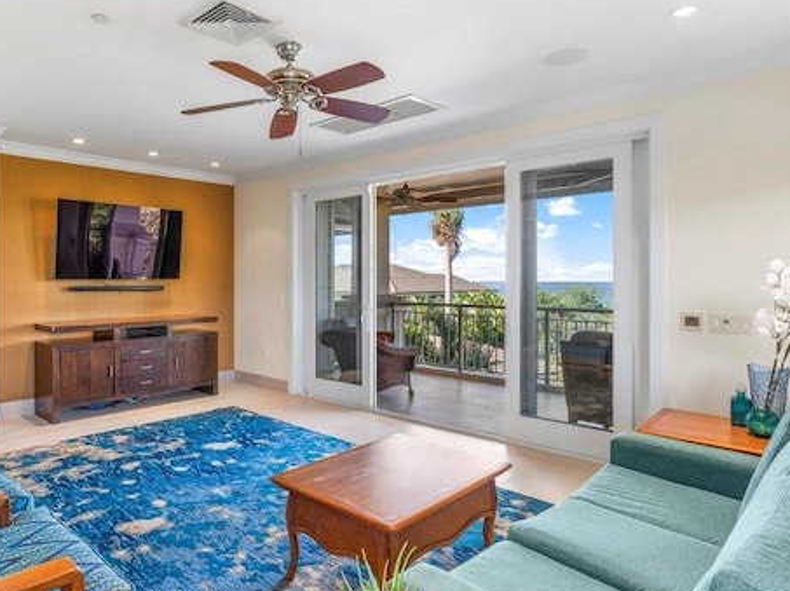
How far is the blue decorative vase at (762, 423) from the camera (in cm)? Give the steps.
Edge pixels: (745, 419), (780, 419)
Actual size: about 18.2 cm
Size in pixels = 780 - 745 = 35 px
Focal length: about 540 px
Depth = focal length * actual size / size in pixels = 540 * 18.2 / 35 = 280.8 cm
